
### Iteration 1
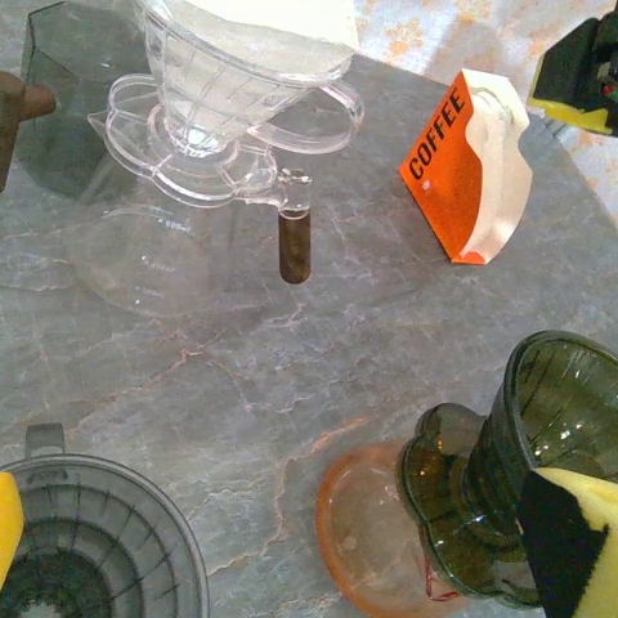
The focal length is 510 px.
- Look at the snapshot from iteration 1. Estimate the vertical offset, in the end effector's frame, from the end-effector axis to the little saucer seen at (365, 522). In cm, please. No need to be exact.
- down 18 cm
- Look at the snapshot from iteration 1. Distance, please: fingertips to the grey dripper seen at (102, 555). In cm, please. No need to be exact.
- 15 cm

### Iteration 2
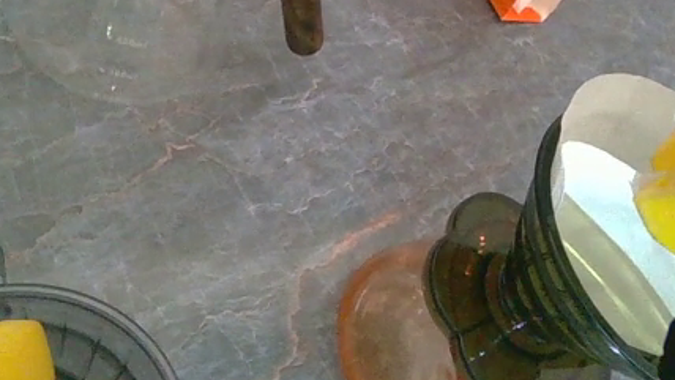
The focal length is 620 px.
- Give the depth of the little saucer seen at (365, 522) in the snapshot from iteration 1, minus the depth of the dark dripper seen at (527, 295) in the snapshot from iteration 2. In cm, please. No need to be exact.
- 10 cm
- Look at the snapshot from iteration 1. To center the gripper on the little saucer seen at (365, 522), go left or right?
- right
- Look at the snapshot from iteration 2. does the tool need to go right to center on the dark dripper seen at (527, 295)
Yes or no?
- yes
